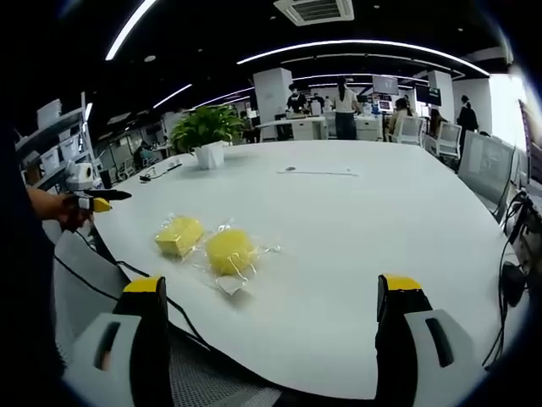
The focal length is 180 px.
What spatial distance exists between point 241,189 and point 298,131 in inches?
113.87

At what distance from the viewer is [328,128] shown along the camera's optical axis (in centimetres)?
304.2

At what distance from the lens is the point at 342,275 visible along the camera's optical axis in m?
0.23

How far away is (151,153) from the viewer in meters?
4.70

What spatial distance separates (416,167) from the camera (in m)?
0.52

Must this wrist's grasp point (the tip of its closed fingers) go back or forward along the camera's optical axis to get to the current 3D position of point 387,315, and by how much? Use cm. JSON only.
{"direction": "back", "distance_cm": 7.0}

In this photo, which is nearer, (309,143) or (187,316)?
(187,316)

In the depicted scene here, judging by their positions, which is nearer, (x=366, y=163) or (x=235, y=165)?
(x=366, y=163)

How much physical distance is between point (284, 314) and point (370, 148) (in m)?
0.86

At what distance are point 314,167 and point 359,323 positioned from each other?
551 mm

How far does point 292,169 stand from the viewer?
66.0 centimetres

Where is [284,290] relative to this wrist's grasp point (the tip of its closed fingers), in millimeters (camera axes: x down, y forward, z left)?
(71, 99, -6)

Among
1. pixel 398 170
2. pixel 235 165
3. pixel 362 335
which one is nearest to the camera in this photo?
pixel 362 335

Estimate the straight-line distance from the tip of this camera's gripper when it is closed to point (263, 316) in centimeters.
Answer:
11.7

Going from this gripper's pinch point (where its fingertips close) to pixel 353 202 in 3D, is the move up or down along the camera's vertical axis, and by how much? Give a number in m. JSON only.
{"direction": "up", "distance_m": 0.050}

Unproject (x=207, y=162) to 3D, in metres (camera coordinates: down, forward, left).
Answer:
(-0.189, 0.846, 0.326)

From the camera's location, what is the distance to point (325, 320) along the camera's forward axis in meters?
0.17

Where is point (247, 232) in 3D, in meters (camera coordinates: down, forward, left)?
(0.067, 0.361, 0.051)

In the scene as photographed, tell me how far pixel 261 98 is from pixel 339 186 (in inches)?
227.20

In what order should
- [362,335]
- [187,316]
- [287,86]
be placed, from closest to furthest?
[362,335] → [187,316] → [287,86]

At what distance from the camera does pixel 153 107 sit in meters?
4.54

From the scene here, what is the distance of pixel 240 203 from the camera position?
480 millimetres

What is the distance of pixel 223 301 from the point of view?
8.66 inches

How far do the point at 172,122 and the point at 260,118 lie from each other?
3082mm

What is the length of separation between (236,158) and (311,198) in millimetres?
645

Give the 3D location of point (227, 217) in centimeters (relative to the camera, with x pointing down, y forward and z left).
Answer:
(4.3, 42.6, 11.0)

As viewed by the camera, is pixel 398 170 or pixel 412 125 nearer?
pixel 398 170
